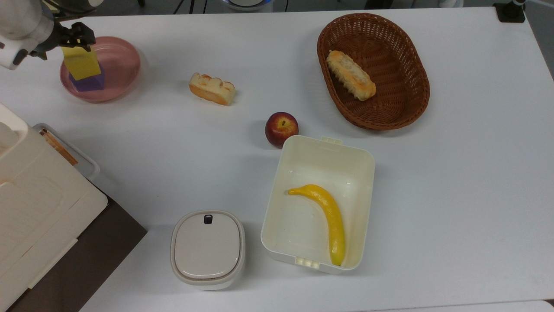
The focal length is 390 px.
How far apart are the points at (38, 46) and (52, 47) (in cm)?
2.7
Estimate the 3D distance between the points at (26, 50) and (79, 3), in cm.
15.9
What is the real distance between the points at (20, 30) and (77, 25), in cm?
14.6
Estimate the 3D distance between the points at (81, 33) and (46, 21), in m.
0.104
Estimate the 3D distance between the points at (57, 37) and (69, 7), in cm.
15.1
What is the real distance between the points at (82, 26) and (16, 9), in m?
0.194
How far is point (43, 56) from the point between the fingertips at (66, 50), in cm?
4.6
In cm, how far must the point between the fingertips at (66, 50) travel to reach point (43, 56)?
4.8
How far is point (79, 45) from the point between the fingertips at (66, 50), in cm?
6.8
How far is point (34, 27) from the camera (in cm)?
62.9
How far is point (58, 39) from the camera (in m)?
0.721
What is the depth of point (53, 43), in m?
0.713
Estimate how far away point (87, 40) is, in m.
0.782
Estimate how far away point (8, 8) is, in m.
0.551
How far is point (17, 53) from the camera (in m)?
0.643
